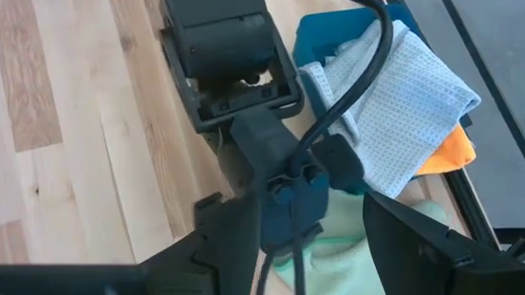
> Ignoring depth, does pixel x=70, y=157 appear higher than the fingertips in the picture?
yes
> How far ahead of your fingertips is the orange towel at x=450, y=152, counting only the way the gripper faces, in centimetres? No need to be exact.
26cm
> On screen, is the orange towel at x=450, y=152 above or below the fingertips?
above
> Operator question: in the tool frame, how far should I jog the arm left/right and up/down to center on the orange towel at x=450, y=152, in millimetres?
right 198mm, then down 83mm
